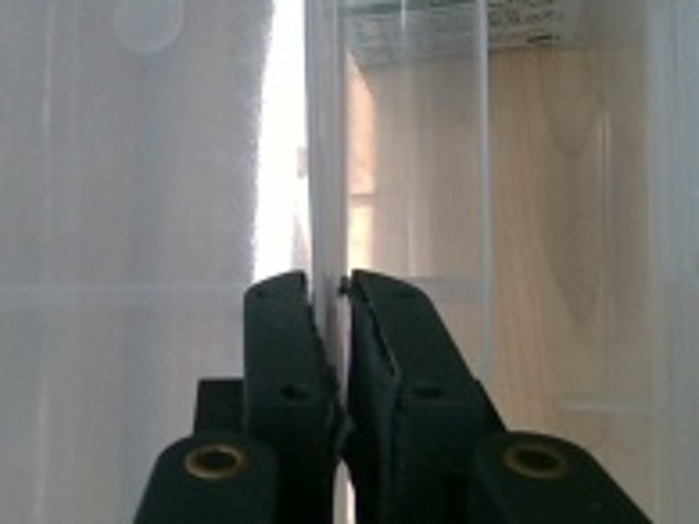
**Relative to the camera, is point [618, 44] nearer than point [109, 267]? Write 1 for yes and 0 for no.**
0

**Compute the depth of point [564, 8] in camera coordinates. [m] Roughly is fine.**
0.26

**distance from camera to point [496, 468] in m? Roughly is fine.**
0.07

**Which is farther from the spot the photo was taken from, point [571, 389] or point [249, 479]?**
point [571, 389]

